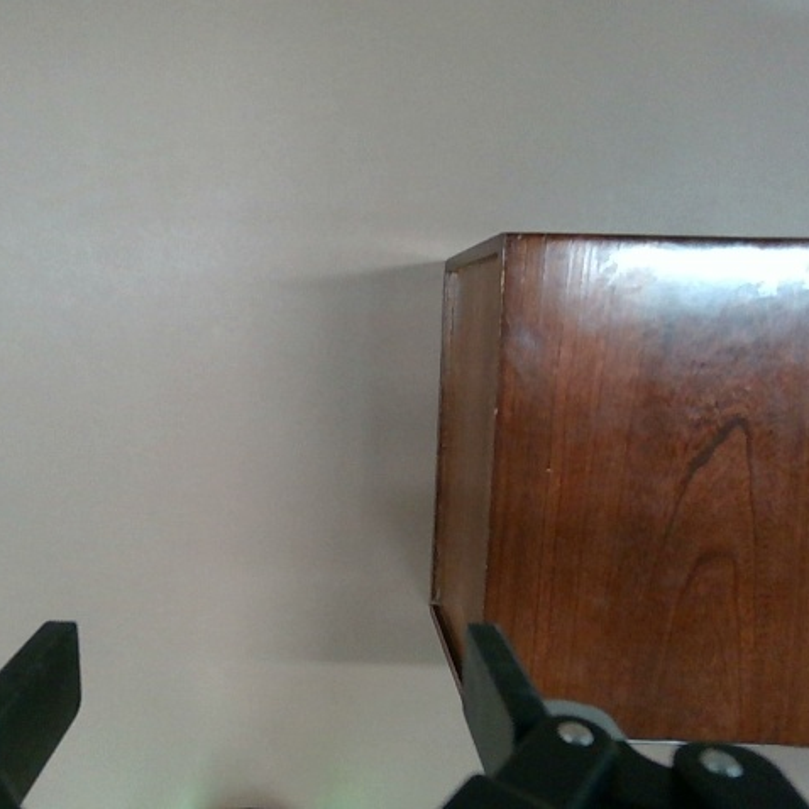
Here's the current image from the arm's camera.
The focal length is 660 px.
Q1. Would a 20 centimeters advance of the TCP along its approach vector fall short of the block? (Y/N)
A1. Y

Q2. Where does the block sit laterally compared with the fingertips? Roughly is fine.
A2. 23 centimeters to the right

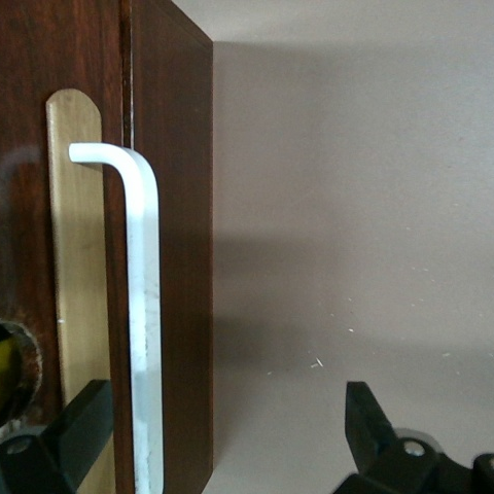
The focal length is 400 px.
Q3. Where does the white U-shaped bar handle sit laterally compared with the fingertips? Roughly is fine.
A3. 3 centimeters to the left

